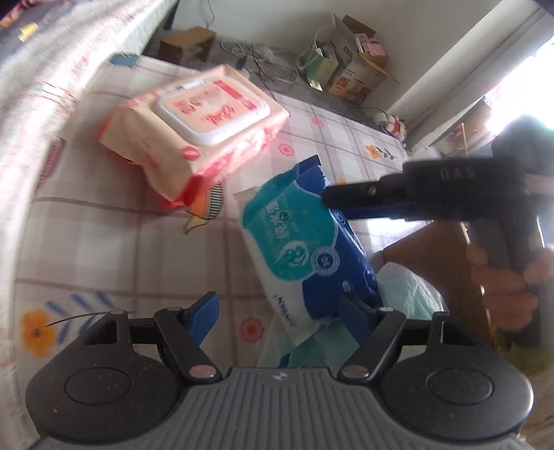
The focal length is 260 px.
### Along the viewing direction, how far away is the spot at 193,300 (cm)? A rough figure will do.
Close to 19 cm.

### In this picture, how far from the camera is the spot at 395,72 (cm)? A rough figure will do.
The depth is 124 cm.

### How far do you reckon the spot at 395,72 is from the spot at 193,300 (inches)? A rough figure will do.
Around 66 in, point to point.

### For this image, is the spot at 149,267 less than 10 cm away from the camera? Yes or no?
no

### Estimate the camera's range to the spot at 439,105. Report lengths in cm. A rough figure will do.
123 cm, roughly.

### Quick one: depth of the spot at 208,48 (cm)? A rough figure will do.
100 cm.

